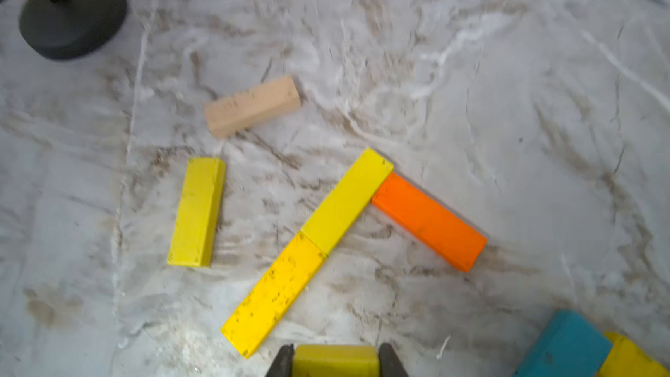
How much is the width of the long yellow block at (x=255, y=317)? Measure in mm. A rough figure will do. Say it as you would aloud.
Thirty millimetres

What is the depth value of the long yellow block at (x=255, y=317)? Measure in mm. A rough figure will do. Say it as you would aloud.
One hundred ninety-three millimetres

I need the length of the orange bar at (x=425, y=219). Measure in mm. A rough figure will do. Say it as you would aloud.
Eighty-eight millimetres

need width of the orange bar at (x=425, y=219)
Measure in mm. A rough figure will do. Say it as you would aloud.
Thirty-two millimetres

